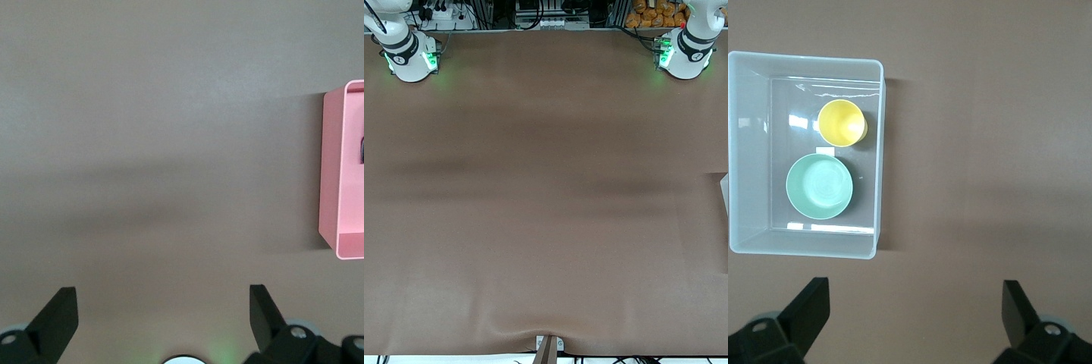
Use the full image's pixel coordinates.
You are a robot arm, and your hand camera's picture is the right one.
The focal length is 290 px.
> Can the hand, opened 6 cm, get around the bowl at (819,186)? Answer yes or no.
No.
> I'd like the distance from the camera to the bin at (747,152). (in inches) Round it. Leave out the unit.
20
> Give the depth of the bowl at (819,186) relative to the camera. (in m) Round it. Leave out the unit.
0.57
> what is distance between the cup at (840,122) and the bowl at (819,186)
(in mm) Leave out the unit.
134
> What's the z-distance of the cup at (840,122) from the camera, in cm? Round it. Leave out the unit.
53
